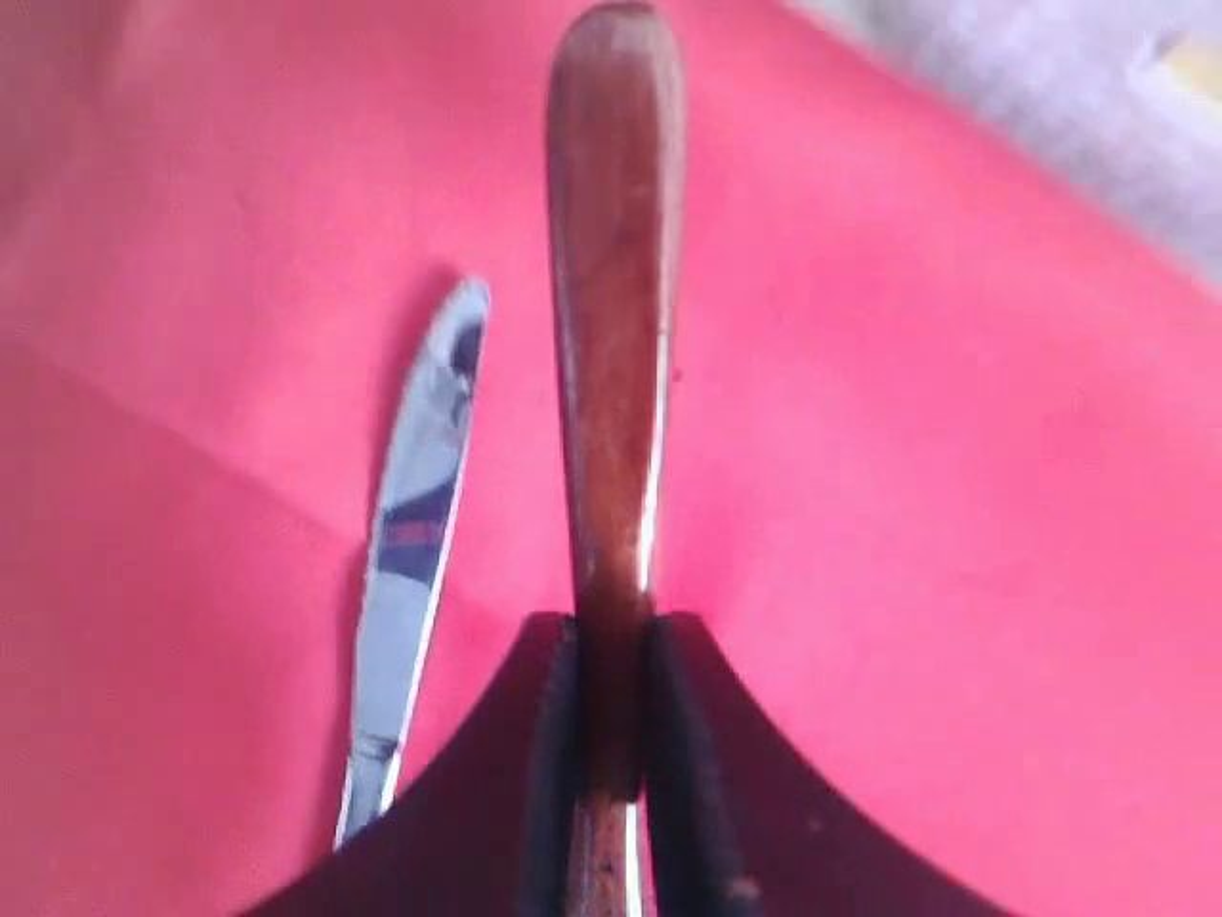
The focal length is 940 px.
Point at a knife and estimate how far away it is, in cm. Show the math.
Pixel: (426, 459)
Opposite edges: (368, 556), (443, 571)
Apparent size = √((443 − 368)² + (571 − 556)²) = 76 px
Actual size ≈ 1.7 cm
Depth = focal length × actual size ÷ apparent size = 940 × 1.7 ÷ 76 = 21.0 cm
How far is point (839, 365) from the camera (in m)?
0.20
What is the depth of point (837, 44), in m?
0.20
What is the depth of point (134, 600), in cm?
20.4
